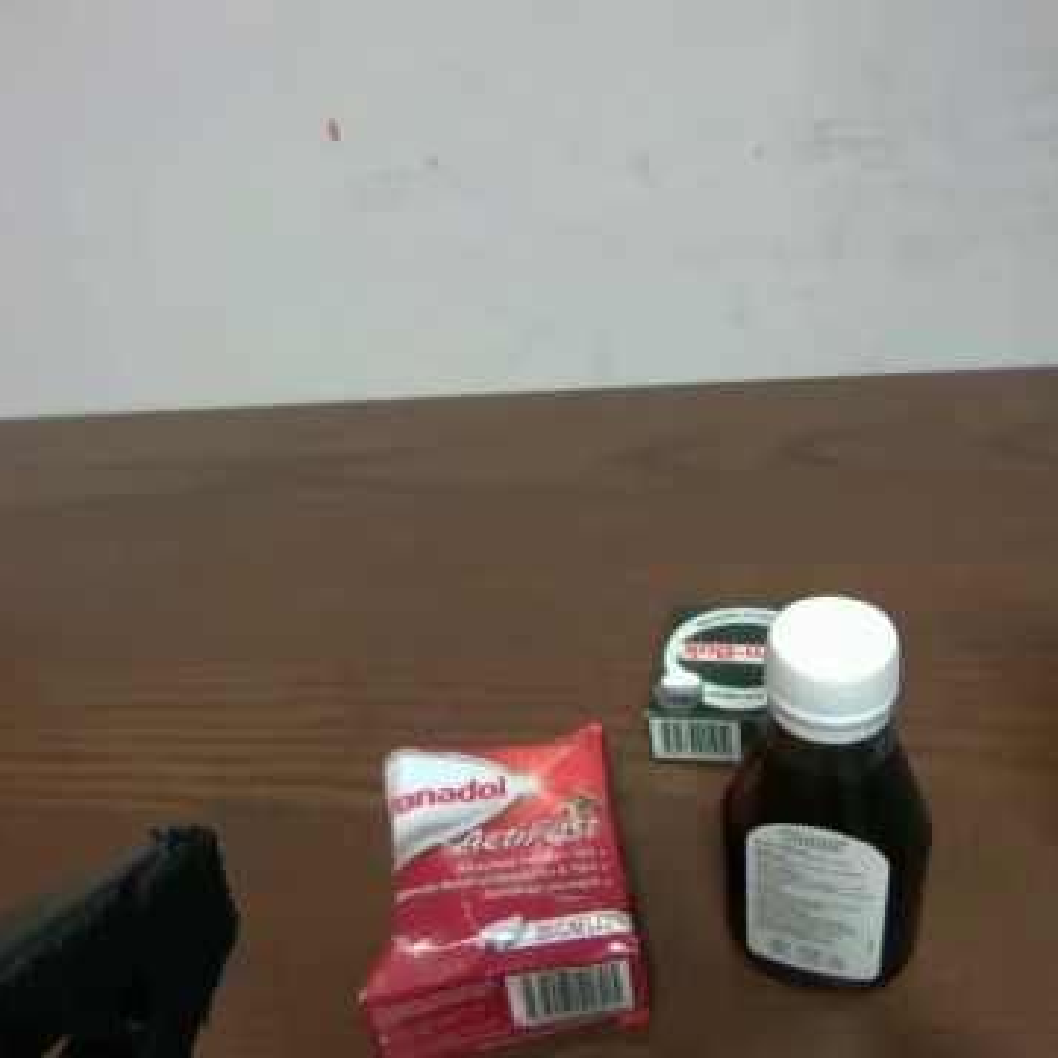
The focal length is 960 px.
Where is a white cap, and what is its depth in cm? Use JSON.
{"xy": [830, 636], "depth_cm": 21.4}
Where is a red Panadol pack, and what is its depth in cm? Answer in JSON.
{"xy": [509, 965], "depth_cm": 23.6}
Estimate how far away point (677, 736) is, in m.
0.331
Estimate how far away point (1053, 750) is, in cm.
32.8
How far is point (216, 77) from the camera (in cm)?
53.0
